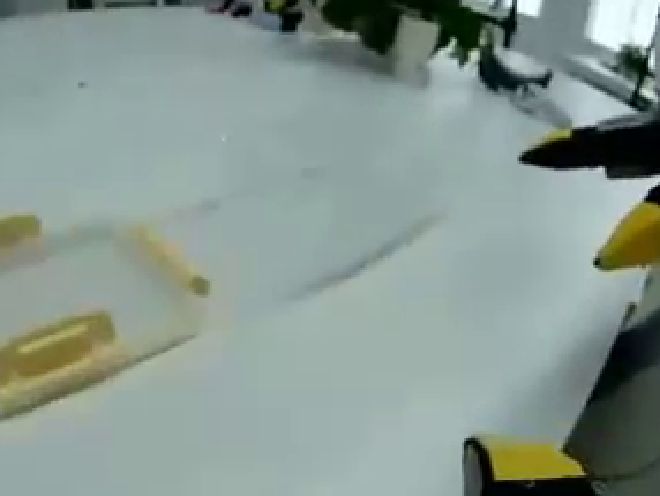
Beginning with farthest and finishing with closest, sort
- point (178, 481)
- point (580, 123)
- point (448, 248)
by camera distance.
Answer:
point (580, 123) → point (448, 248) → point (178, 481)

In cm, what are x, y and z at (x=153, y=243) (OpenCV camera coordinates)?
(-11.1, -0.3, 29.5)

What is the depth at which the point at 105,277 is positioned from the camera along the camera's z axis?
260 millimetres

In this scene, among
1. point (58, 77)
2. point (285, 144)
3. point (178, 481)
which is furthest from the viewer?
point (58, 77)

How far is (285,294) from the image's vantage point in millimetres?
291

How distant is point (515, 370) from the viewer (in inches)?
11.17

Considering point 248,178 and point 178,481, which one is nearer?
point 178,481

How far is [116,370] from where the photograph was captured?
21.0cm

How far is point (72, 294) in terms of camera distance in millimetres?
242

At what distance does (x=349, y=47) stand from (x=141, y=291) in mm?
882

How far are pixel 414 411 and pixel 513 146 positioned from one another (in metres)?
0.530

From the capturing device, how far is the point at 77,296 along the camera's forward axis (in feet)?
0.795

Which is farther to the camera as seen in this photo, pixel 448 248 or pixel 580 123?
pixel 580 123

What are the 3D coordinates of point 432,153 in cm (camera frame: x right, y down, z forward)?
(12.1, -10.5, 54.9)

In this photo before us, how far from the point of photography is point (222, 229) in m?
0.331

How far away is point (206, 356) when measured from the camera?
0.774ft

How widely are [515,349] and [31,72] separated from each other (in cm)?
63.0

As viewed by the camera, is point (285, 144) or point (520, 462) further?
point (285, 144)

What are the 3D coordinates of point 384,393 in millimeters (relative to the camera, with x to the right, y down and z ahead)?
(30, 74, 246)

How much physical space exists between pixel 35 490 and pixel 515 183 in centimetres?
53.5

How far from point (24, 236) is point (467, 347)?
0.891ft

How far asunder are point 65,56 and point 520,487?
75.3 cm

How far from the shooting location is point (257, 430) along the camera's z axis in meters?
0.209
